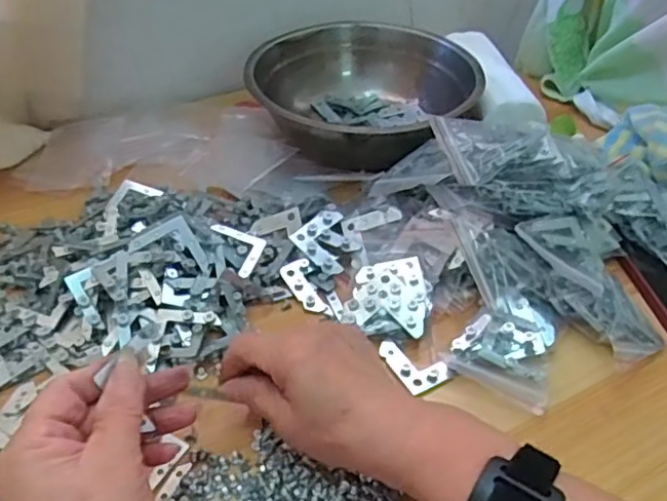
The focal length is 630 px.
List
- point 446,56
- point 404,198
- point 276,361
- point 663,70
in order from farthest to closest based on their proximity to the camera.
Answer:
point 446,56
point 663,70
point 404,198
point 276,361

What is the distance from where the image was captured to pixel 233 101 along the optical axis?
2.209 feet

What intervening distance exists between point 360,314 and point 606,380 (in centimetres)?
16.1

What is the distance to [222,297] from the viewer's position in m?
0.43

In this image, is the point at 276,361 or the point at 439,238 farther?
the point at 439,238

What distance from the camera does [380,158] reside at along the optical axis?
552 millimetres

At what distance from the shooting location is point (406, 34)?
65.3 centimetres

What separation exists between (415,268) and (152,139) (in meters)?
0.30

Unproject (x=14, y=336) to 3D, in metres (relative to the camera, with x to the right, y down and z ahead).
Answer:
(-0.213, 0.057, 0.421)

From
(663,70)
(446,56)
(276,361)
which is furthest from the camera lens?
(446,56)

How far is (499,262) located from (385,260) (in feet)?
0.28

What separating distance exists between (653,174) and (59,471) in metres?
0.48

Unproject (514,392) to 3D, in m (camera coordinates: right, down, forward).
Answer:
(0.110, 0.087, 0.384)

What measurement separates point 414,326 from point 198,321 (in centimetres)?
14.2

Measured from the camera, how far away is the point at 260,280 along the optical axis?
45.9cm

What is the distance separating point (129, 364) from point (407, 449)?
138 millimetres

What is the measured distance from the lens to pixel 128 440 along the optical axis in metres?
0.28

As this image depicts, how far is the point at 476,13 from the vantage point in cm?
77.4

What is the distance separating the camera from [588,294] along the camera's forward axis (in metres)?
0.42

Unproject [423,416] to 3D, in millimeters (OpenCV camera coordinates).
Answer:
(43, 80, 305)

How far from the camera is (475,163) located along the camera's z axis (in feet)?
1.45

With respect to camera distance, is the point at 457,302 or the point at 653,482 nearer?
the point at 653,482

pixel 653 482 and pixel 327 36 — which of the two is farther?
pixel 327 36
